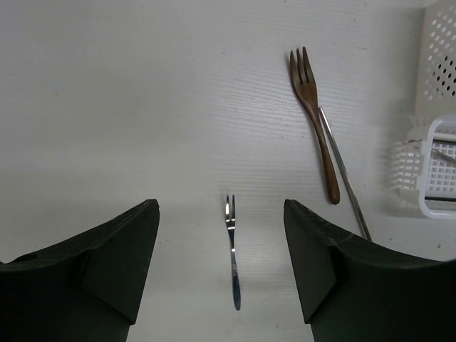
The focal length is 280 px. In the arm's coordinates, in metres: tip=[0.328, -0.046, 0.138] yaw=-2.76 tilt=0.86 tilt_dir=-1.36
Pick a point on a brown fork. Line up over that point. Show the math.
Brown fork: at (303, 81)
Going straight down, the gripper lands at: (199, 185)
Offset right in the image ≈ 0.106 m
Offset up in the image ≈ 0.103 m
Image right, in the arm's axes = (cos(yaw), sin(yaw)) = (cos(-2.76), sin(-2.76)) = (-0.928, -0.372)
Image up, in the arm's axes = (-sin(yaw), cos(yaw)) = (0.372, -0.928)
Move = offset right × image right + offset up × image up = 0.106 × (-0.928, -0.372) + 0.103 × (0.372, -0.928) = (-0.060, -0.135) m
Goal = tip + move = (0.328, -0.046) + (-0.060, -0.135) = (0.268, -0.181) m
Length of the move = √((-0.060)² + (-0.135)²) = 0.148 m
Lined up before moving (within 0.02 m)? 0.148 ≥ 0.02, so no
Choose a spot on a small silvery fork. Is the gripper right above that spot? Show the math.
Small silvery fork: at (230, 213)
Going straight down, the gripper lands at: (199, 185)
Offset right in the image ≈ 0.031 m
Offset up in the image ≈ -0.030 m
Image right, in the arm's axes = (cos(yaw), sin(yaw)) = (cos(-2.76), sin(-2.76)) = (-0.928, -0.372)
Image up, in the arm's axes = (-sin(yaw), cos(yaw)) = (0.372, -0.928)
Move = offset right × image right + offset up × image up = 0.031 × (-0.928, -0.372) + (-0.030) × (0.372, -0.928) = (-0.040, 0.016) m
Goal = tip + move = (0.328, -0.046) + (-0.040, 0.016) = (0.288, -0.030) m
Length of the move = √((-0.040)² + 0.016²) = 0.043 m
Lined up (within 0.02 m)? 0.043 ≥ 0.02, so no
